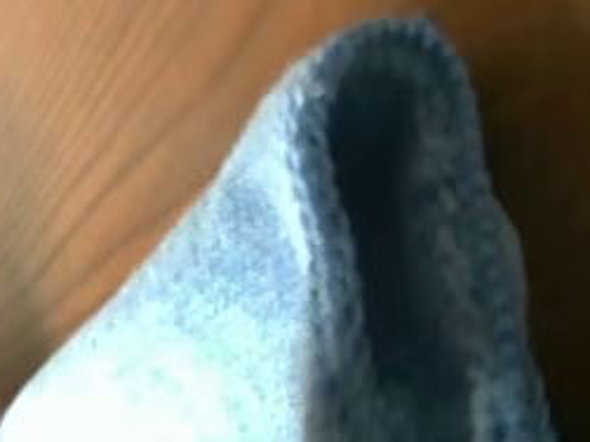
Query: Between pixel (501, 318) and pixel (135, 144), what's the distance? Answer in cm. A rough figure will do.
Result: About 14 cm apart.
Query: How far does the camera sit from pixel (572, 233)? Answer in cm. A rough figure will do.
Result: It's roughly 10 cm from the lens.
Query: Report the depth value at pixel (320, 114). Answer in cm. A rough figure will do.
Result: It's 9 cm away.
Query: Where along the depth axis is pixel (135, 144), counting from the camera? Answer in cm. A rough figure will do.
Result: Somewhere near 21 cm.
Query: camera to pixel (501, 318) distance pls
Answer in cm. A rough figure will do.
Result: That's 9 cm.
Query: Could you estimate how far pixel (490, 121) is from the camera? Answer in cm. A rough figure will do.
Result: I'd say 11 cm.
